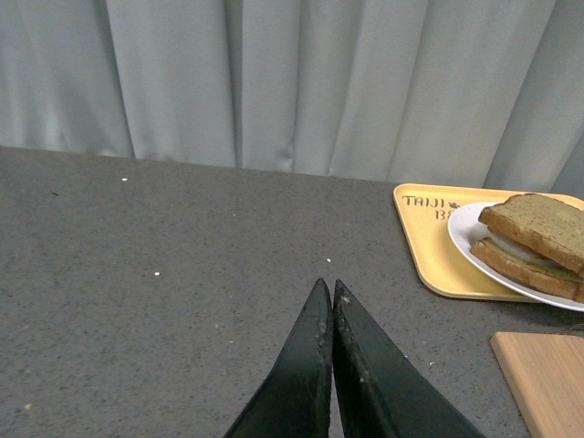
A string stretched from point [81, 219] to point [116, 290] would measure 15.5 centimeters.
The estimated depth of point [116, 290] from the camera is 38.6 centimeters.
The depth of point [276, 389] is 6.2 centimeters.
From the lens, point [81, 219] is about 48.2 centimeters away.
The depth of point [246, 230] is 48.5 centimeters.
